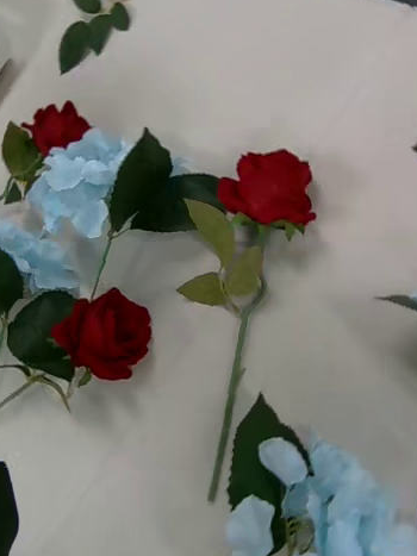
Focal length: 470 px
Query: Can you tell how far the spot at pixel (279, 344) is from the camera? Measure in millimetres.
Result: Roughly 423 mm from the viewpoint.
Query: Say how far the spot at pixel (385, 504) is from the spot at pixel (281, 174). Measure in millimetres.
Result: Best guess: 265 mm.
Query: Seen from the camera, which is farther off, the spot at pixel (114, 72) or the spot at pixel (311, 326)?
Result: The spot at pixel (114, 72) is the more distant one.
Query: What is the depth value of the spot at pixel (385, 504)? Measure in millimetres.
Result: It's roughly 359 mm from the lens.
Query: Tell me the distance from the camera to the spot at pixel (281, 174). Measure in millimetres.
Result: Its depth is about 384 mm.
